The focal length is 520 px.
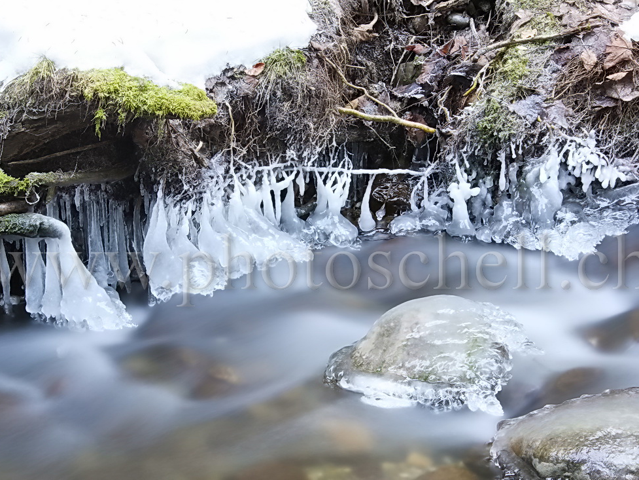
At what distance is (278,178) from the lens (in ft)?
13.8

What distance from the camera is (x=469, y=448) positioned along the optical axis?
7.20 ft

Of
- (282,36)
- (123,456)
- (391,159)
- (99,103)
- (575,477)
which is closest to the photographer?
(575,477)

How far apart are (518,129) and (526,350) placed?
2.04 m

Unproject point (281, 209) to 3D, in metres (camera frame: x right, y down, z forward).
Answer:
(-0.31, -0.25, 4.25)

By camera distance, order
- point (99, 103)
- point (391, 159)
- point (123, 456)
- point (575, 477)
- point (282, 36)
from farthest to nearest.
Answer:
1. point (391, 159)
2. point (282, 36)
3. point (99, 103)
4. point (123, 456)
5. point (575, 477)

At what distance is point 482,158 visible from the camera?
4.23 metres

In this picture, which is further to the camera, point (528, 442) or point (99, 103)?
point (99, 103)

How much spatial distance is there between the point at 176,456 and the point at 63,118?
2083 millimetres

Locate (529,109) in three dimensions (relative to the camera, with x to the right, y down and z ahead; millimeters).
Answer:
(1685, -1044, 4150)

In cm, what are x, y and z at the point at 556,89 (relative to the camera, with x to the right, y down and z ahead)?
(192, -121, 417)

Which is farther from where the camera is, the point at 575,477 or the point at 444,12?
the point at 444,12

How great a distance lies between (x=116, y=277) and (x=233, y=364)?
1.29m

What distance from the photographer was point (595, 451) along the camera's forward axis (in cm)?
181

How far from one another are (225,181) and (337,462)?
239 centimetres

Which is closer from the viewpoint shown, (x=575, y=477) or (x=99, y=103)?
(x=575, y=477)

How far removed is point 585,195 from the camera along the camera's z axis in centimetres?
414

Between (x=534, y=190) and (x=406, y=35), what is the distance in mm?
2046

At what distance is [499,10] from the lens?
16.2 feet

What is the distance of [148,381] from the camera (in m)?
2.88

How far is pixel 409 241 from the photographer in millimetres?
4227

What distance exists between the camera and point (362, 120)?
4371 millimetres

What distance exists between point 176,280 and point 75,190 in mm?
907
